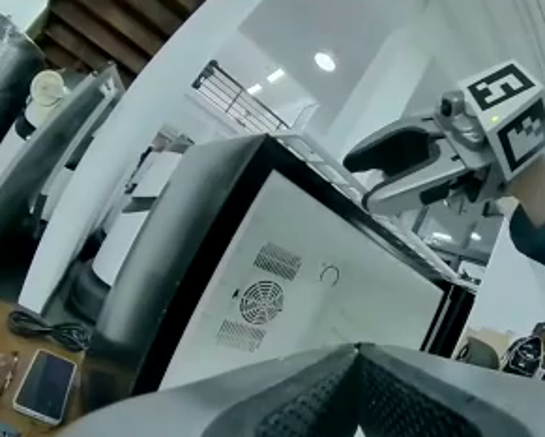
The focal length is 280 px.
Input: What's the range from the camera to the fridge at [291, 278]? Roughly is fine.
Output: ~529 mm
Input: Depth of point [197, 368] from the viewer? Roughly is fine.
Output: ~472 mm
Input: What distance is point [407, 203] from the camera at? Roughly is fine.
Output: ~231 mm
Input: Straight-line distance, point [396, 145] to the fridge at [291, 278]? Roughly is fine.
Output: ~336 mm
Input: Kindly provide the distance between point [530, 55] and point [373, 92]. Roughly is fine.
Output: ~1206 mm
